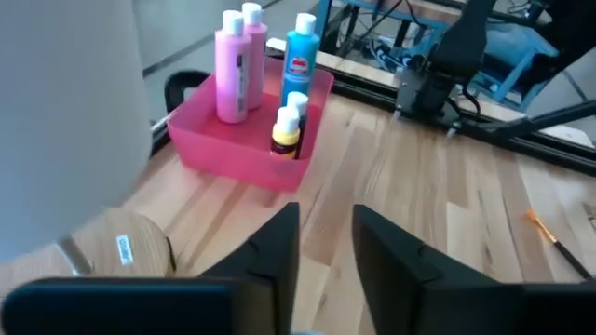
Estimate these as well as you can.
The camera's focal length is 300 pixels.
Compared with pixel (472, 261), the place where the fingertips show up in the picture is higher.
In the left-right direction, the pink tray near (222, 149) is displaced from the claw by 11 centimeters to the left.
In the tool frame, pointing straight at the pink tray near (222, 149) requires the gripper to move down.
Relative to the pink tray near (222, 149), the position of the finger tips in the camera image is lower.
